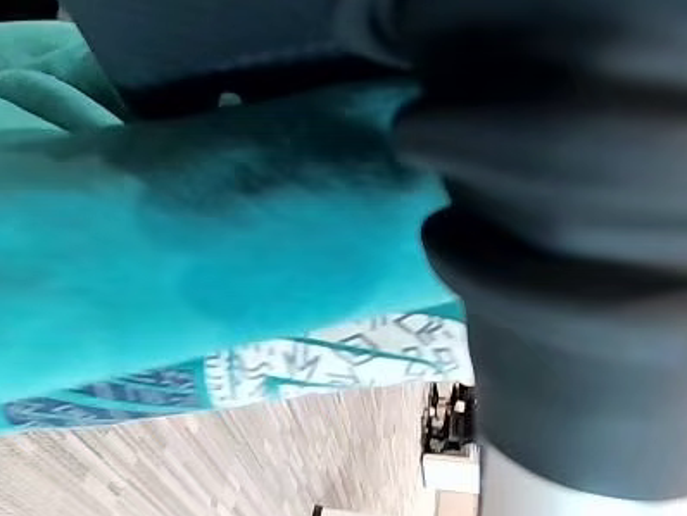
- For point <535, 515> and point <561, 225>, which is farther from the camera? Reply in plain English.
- I think point <535, 515>.
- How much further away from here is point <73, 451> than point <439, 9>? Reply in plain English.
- Something like 928 millimetres.
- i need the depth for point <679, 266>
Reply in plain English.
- It's about 63 millimetres away.
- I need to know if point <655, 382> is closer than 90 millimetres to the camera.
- Yes
